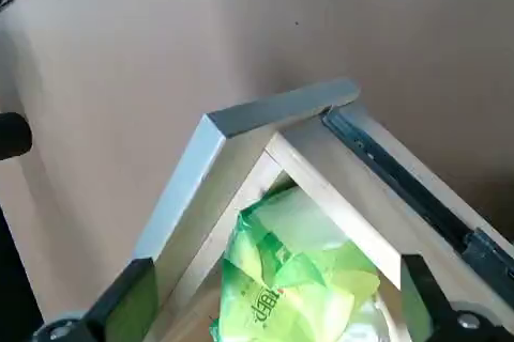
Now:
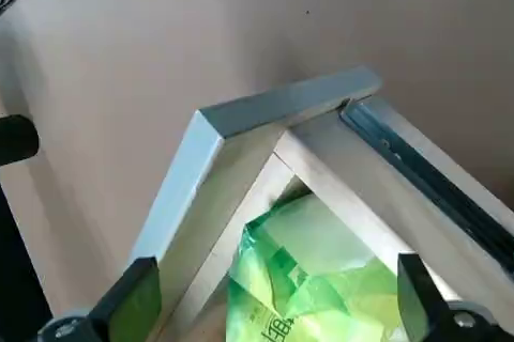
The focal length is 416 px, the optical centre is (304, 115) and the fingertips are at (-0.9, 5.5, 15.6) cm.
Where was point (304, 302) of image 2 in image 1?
[288, 276]
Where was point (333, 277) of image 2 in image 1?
[313, 255]
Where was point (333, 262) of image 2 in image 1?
[313, 243]
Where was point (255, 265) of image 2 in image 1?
[247, 246]
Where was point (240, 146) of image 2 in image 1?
[239, 145]
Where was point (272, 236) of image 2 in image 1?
[262, 221]
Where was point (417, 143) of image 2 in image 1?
[387, 146]
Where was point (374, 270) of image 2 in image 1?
[347, 250]
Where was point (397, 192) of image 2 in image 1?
[369, 187]
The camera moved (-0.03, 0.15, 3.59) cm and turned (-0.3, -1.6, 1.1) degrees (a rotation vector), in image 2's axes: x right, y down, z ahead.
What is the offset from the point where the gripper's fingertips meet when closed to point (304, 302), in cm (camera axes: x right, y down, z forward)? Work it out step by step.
In image 1: (288, 276)
Lens distortion: small
With the camera's turn undone = (288, 276) rotated by (0.3, 1.6, -1.1) degrees = (303, 274)
Disparity in y = 274 − 302 = -28 px
Pixels from centre = 274 − 115 = 159 px
Depth = (focal length × move down − pixels from centre × move ahead) / disparity = (416 × 0.15 − 159 × 3.59) / (-28) = (62.4 − 570.81) / (-28) = -508.41 / (-28) = 18.2 cm
Right of the camera = (x − centre x) × depth / focal length = (304 − 304) × 18.2 / 416 = 0.0 cm
Down from the camera = (y − centre y) × depth / focal length = (302 − 115) × 18.2 / 416 = 8.2 cm
Offset = (right, down, depth) − fingertips = (0.0, 8.2, 18.2) − (-0.9, 5.5, 15.6) = (0.9, 2.7, 2.6) cm
Would the fingertips close on that exact spot? no
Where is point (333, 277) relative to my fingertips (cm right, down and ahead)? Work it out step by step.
In image 1: (313, 255)
Lens distortion: small
With the camera's turn undone = (313, 255) rotated by (0.3, 1.6, -1.1) degrees = (327, 252)
Disparity in y = 252 − 277 = -25 px
Pixels from centre = 252 − 115 = 137 px
Depth = (focal length × move down − pixels from centre × move ahead) / disparity = (416 × 0.15 − 137 × 3.59) / (-25) = (62.4 − 491.83) / (-25) = -429.43 / (-25) = 17.2 cm
Right of the camera = (x − centre x) × depth / focal length = (333 − 304) × 17.2 / 416 = 1.2 cm
Down from the camera = (y − centre y) × depth / focal length = (277 − 115) × 17.2 / 416 = 6.7 cm
Offset = (right, down, depth) − fingertips = (1.2, 6.7, 17.2) − (-0.9, 5.5, 15.6) = (2.1, 1.2, 1.6) cm
Would the fingertips close on that exact spot? maybe
